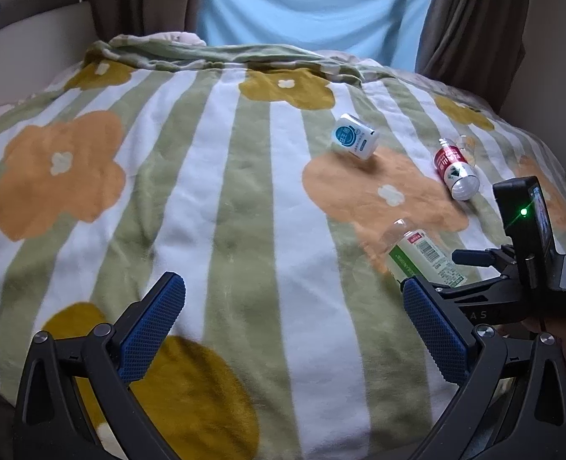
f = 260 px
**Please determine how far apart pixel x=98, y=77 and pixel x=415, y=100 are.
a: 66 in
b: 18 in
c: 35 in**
c: 35 in

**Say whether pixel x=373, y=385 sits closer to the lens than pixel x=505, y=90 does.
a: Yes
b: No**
a: Yes

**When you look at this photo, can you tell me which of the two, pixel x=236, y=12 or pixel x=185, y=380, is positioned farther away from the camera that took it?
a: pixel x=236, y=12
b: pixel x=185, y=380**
a: pixel x=236, y=12

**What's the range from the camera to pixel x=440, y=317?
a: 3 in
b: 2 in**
a: 3 in

